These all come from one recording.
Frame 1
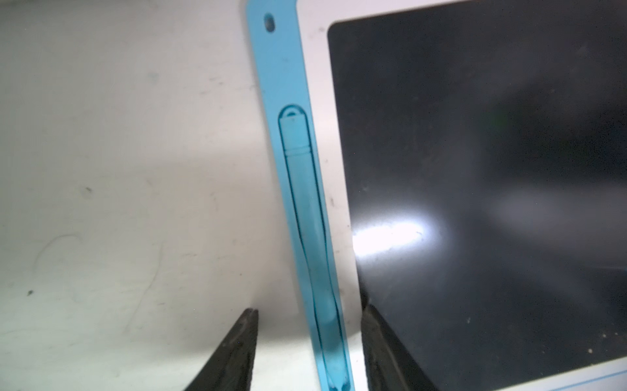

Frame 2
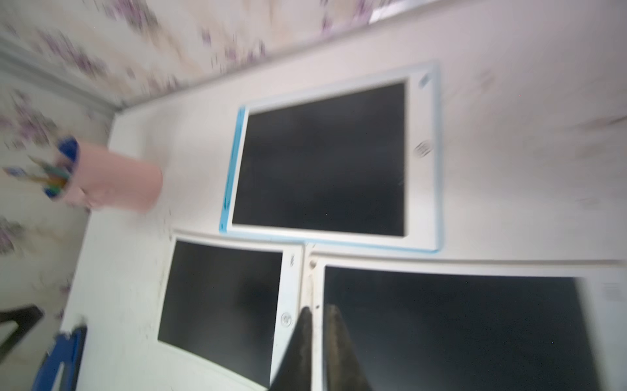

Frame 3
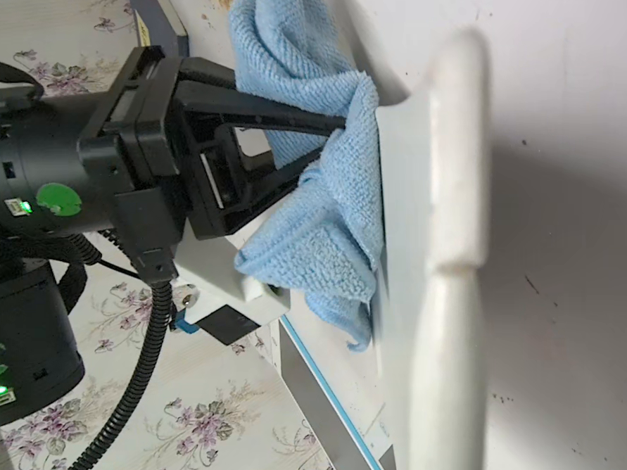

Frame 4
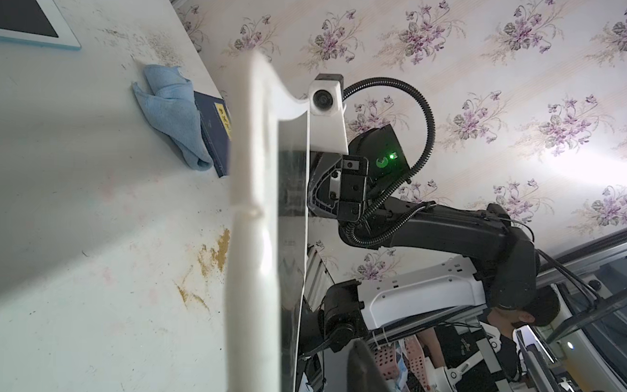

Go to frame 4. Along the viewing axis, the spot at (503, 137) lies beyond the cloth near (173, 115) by 26.2 centimeters.
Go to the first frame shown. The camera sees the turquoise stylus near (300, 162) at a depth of 7.8 centimeters.
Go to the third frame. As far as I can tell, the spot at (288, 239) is 18.5 centimeters from the camera.
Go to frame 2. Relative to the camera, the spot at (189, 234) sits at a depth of 35.1 centimeters.
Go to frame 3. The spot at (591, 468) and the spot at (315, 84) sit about 20.5 centimeters from each other.
